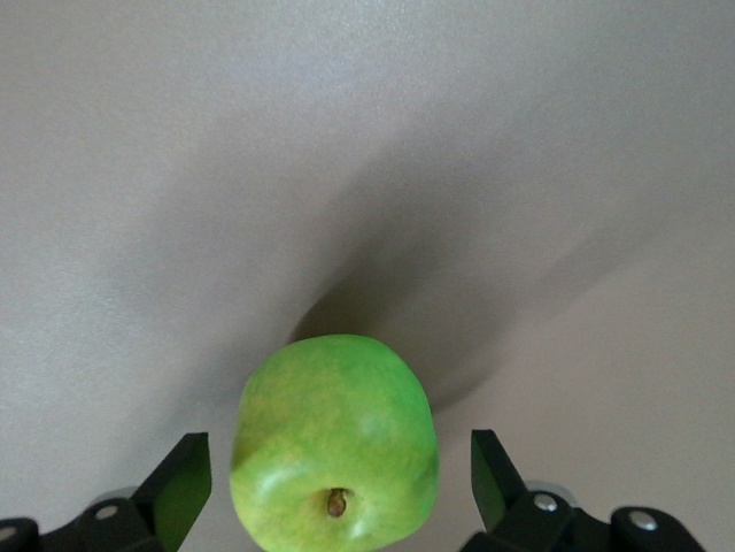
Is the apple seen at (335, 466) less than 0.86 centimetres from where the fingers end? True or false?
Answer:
false
